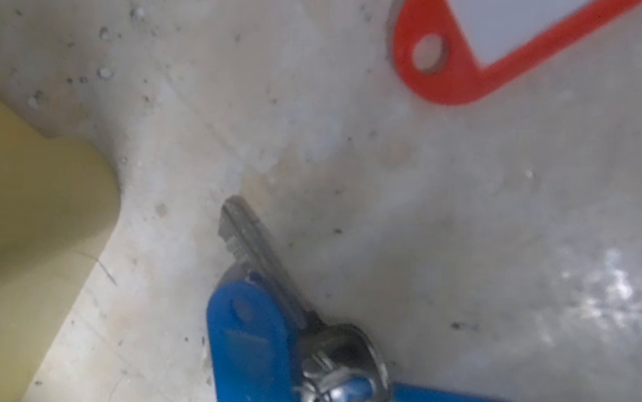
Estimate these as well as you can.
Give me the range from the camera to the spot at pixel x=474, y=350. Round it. It's about 11 cm away.
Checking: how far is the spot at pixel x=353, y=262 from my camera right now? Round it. That's 11 cm.
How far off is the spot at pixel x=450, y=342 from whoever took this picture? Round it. Roughly 11 cm from the viewpoint.
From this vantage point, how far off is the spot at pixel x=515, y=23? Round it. It's roughly 10 cm from the lens.
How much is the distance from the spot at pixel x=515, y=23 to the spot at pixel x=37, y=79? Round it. Roughly 10 cm in a straight line.
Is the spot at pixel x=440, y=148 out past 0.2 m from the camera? No.
